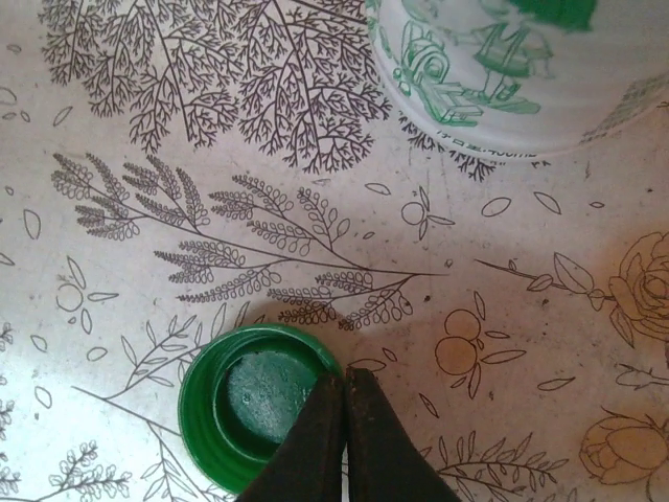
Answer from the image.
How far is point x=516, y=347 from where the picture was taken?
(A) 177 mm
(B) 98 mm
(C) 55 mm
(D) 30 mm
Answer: B
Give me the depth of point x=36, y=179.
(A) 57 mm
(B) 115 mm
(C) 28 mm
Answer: B
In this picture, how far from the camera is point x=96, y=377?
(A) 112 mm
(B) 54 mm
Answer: A
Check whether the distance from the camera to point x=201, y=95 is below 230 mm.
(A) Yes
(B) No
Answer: A
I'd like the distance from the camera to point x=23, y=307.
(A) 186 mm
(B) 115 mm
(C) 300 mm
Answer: B
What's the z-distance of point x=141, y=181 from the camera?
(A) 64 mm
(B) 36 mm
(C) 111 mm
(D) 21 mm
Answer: C
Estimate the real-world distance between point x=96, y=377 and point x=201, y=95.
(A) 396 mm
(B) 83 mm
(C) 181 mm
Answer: B
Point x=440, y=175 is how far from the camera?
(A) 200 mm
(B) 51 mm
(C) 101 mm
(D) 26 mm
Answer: C
